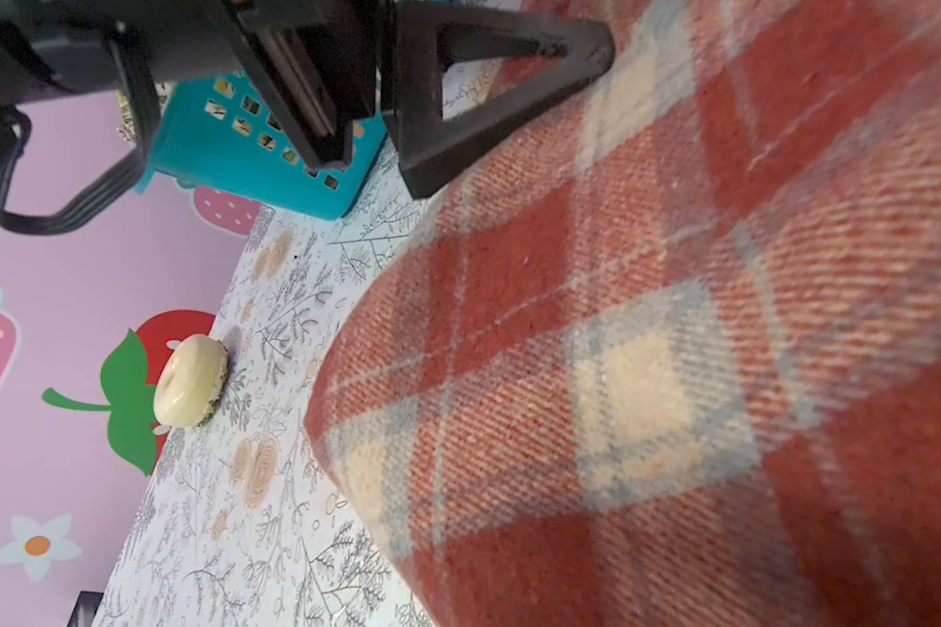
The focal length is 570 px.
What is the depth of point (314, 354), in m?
0.328
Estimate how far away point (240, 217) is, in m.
0.576
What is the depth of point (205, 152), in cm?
28.3
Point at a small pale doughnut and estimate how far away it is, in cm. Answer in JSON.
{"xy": [190, 392], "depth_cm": 41.5}
